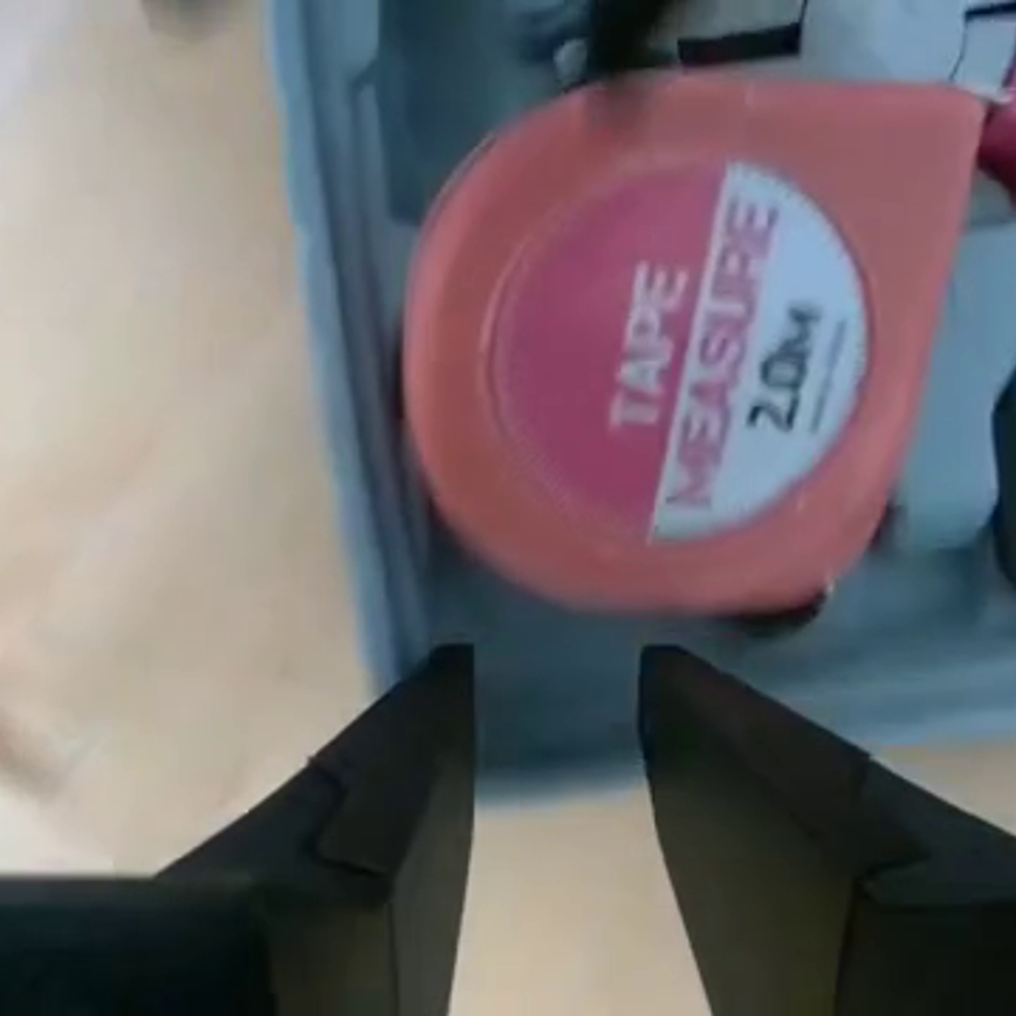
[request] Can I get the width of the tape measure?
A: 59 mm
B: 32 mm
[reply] A
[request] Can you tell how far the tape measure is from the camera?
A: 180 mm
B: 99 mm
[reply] B
